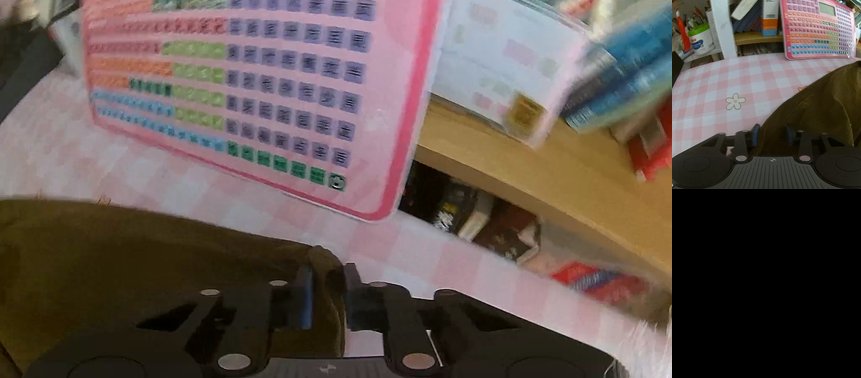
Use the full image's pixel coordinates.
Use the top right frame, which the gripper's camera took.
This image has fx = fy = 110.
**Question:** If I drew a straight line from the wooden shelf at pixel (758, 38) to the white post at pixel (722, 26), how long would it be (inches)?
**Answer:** roughly 4.3 in

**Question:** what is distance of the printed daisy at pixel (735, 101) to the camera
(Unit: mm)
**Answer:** roughly 200 mm

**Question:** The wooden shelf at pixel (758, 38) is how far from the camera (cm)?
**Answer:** roughly 28.2 cm

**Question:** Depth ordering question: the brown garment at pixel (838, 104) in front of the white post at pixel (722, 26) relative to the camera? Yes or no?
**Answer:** yes

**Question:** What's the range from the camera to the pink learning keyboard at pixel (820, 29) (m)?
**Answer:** roughly 0.246 m

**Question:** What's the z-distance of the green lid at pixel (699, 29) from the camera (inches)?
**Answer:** roughly 9.9 in

